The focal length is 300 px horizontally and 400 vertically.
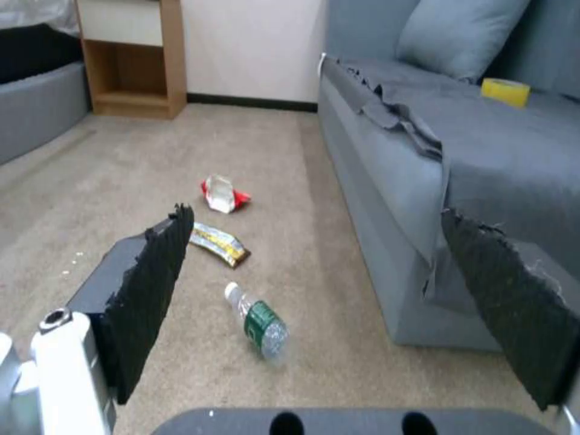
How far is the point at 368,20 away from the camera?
5.174ft

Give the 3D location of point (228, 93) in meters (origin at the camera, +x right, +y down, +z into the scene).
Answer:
(-0.389, -0.589, 1.840)

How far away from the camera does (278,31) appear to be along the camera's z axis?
68.25 inches

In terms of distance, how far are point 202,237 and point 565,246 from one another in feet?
2.454

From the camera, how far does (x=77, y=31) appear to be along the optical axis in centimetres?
141.5

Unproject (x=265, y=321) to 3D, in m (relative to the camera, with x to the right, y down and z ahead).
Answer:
(-0.046, 0.143, 0.540)

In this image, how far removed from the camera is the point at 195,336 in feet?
1.917

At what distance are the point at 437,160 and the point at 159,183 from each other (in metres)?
0.895

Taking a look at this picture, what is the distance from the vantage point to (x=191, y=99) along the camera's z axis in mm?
1837

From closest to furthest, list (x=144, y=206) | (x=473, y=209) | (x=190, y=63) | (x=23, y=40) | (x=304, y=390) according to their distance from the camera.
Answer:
(x=473, y=209)
(x=304, y=390)
(x=144, y=206)
(x=23, y=40)
(x=190, y=63)

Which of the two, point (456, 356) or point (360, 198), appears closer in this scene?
point (456, 356)

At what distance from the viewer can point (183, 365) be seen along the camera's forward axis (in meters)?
0.534

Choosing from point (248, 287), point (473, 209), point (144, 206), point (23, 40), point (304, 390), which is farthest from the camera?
point (23, 40)

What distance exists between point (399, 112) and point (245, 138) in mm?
957

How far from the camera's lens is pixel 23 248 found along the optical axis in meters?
0.726

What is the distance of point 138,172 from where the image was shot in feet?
3.546

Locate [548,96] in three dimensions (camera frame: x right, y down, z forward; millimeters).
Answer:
(852, -301, 959)

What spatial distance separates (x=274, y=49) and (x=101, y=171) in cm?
112.4

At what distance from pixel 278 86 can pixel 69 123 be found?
3.624 feet

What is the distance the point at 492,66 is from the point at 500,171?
1.008 metres

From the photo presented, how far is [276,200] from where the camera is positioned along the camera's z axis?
1.017 metres

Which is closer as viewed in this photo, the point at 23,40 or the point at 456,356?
the point at 456,356

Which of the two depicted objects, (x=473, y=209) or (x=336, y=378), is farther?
(x=336, y=378)
